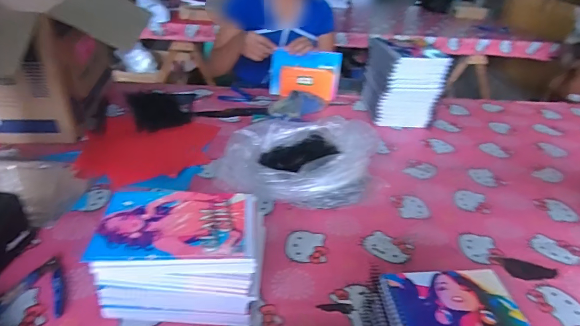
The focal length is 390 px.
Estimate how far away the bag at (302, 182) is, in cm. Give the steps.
Edge pixels: (213, 162), (365, 190)
Actual span ≈ 32.4 cm
Span in pixels = √((365 - 213)² + (190 - 162)²) = 155 px
Depth = focal length · actual span / span in pixels = 390 · 32.4 / 155 = 81.5 cm
